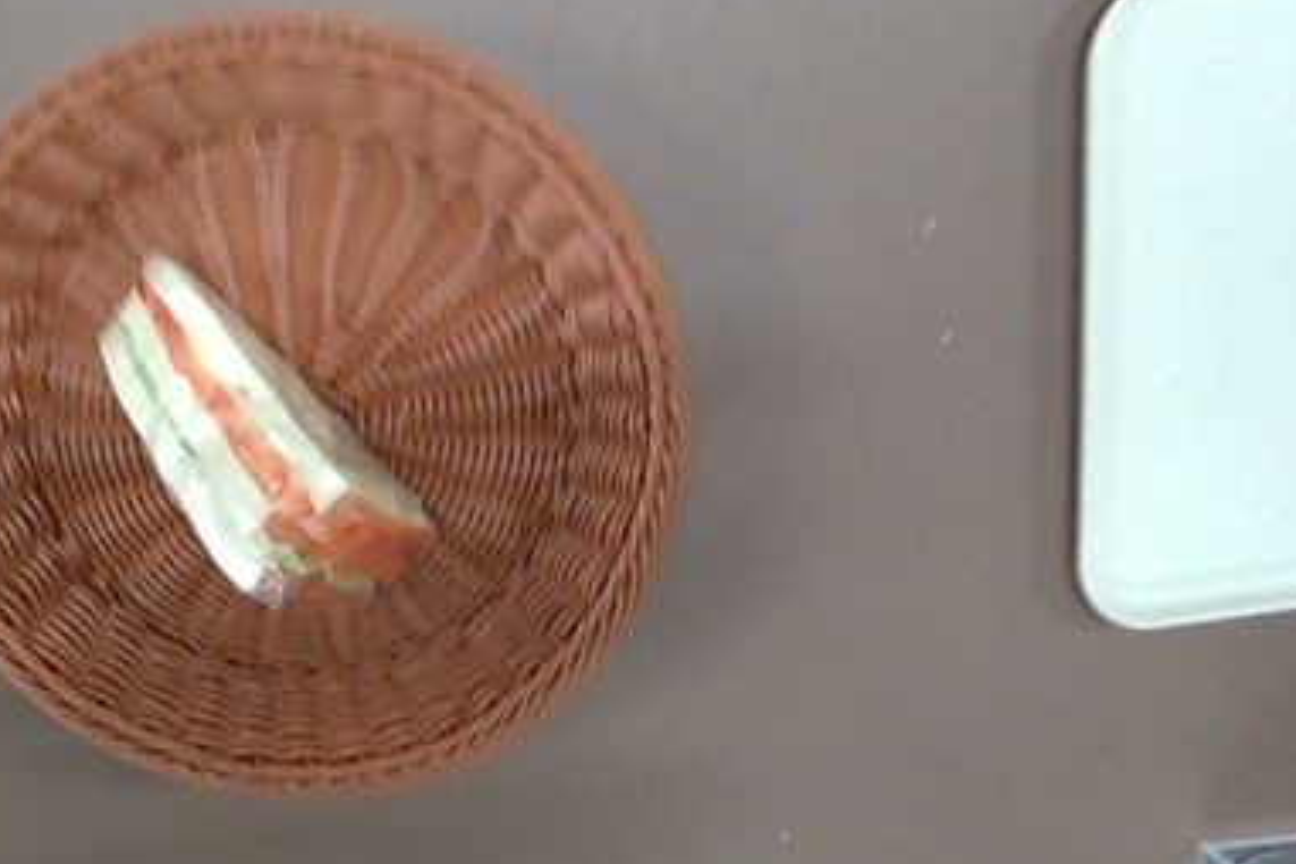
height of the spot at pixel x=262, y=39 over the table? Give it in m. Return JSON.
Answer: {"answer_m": 0.051}
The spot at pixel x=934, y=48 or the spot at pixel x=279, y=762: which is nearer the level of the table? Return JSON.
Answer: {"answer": "spot at pixel x=934, y=48"}
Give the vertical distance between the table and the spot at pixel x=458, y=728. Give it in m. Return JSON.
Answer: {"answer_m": 0.053}
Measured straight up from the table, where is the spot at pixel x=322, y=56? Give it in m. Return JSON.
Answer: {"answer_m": 0.049}
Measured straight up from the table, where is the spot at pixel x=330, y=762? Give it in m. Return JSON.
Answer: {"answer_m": 0.054}
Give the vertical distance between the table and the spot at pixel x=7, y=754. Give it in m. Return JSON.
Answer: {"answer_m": 0.000}
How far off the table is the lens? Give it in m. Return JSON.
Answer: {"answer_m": 0.532}
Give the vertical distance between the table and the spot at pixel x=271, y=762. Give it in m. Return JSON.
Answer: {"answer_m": 0.055}
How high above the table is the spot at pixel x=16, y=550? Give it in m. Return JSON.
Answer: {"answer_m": 0.031}
